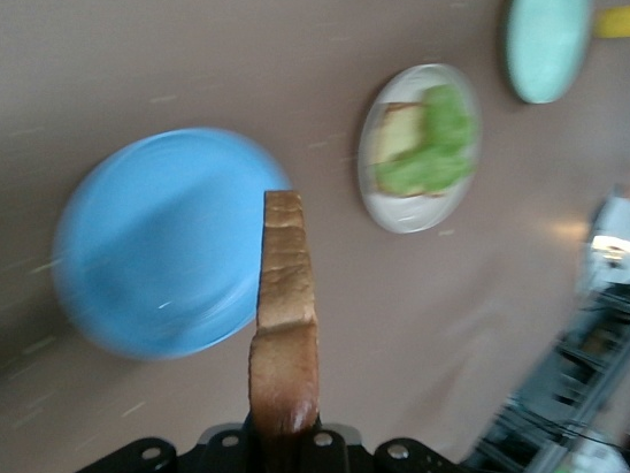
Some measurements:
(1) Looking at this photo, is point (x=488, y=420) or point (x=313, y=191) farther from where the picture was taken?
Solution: It's point (x=488, y=420).
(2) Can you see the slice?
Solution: Yep.
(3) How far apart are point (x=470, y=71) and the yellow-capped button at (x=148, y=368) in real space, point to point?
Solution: I don't see any yellow-capped button in this image.
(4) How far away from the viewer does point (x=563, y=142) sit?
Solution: Looks like 81.9 centimetres.
